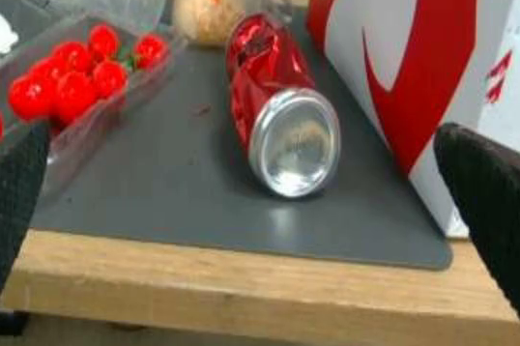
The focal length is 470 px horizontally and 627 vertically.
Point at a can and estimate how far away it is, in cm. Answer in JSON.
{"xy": [287, 127], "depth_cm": 27.0}
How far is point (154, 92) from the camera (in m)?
0.385
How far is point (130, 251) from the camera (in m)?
0.246
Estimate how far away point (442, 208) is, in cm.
27.1
